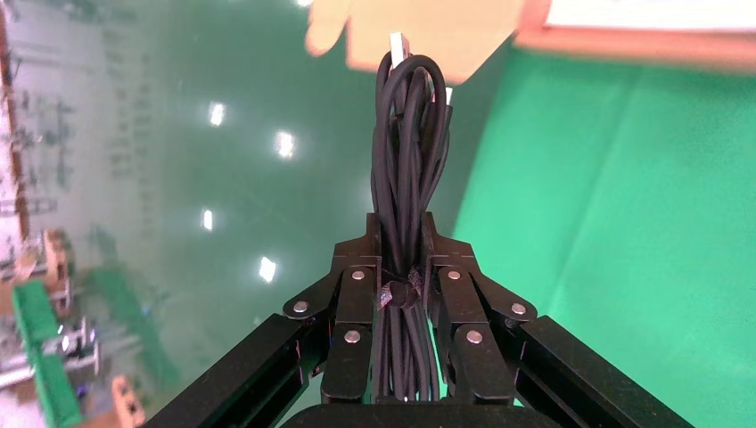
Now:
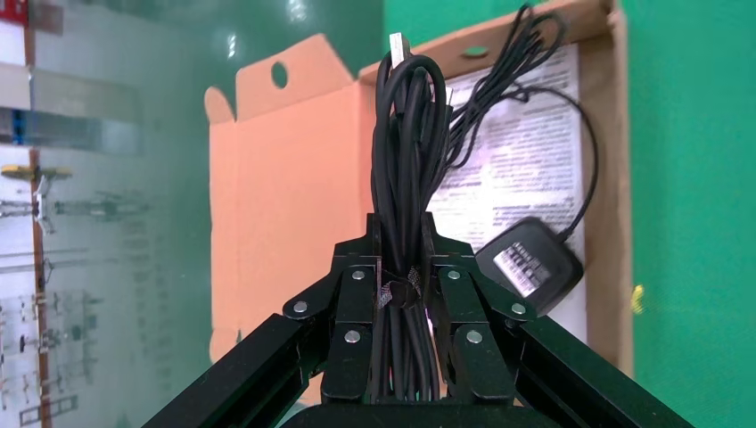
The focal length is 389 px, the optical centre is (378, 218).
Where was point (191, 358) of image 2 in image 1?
[260, 85]
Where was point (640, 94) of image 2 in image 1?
out of view
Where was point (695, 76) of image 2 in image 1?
out of view
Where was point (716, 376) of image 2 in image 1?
out of view
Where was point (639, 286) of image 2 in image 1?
out of view
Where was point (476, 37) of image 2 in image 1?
out of view
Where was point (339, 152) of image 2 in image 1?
out of view
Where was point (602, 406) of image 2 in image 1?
on the gripper
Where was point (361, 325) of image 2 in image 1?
on the gripper
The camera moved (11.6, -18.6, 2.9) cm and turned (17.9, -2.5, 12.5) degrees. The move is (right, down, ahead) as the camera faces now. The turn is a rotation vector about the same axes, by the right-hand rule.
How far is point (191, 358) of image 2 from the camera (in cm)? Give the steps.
Same point in image 1: (260, 85)
Lens distortion: small
With the camera's turn undone = (260, 85) rotated by (-17.9, 2.5, -12.5) degrees = (271, 236)
Shift in y = 236 − 358 = -122 px
Pixels from centre = 236 − 218 = 18 px
Depth = (focal length × move down − pixels from centre × move ahead) / shift = (389 × (-18.6) − 18 × 2.9) / (-122) = (-7235.4 − 52.2) / (-122) = -7287.6 / (-122) = 59.7 cm
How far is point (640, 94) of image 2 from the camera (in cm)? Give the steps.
Same point in image 1: out of view, so can't triangulate
Depth ≈ 20.8 cm
